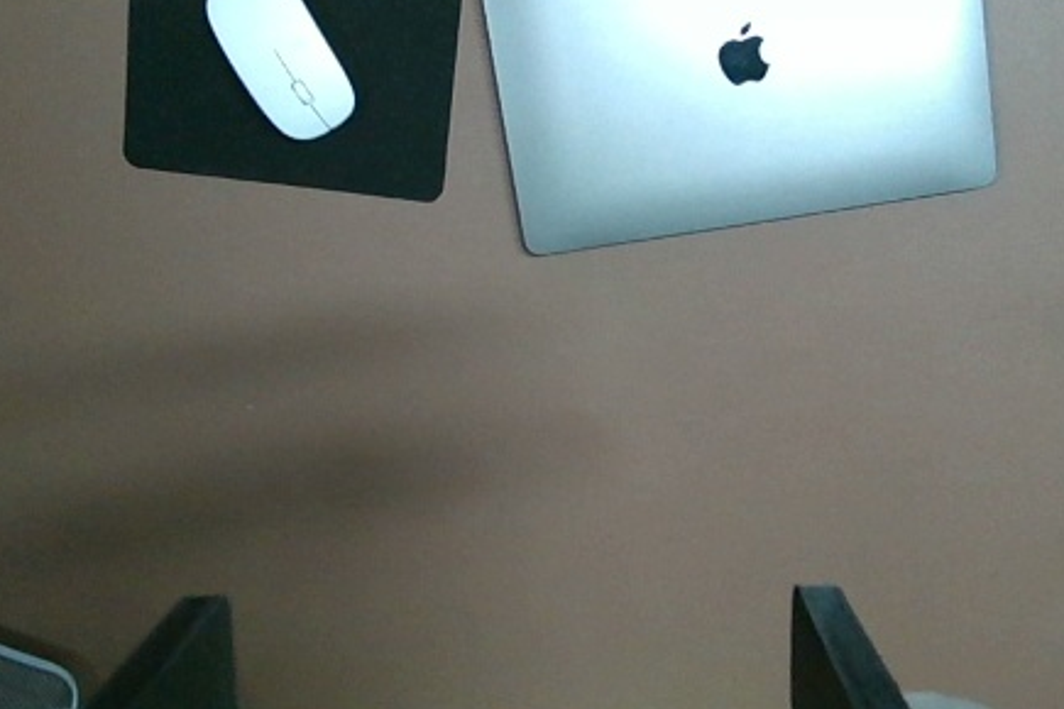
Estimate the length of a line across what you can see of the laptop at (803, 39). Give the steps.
True size ≈ 30.4 cm
Edge pixels: (496, 88), (982, 12)
Size in the image = √((982 - 496)² + (88 - 12)²) = 492 px
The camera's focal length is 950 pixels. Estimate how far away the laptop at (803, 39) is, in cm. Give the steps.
Distance from the camera = focal length · true size / size in the image = 950 · 30.4 / 492 = 58.7 cm
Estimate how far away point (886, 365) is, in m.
0.623
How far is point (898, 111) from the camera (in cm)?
59.1
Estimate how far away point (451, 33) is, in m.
0.589
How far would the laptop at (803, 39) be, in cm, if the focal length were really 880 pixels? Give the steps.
Distance from the camera = focal length · true size / size in the image = 880 · 30.4 / 492 = 54.4 cm
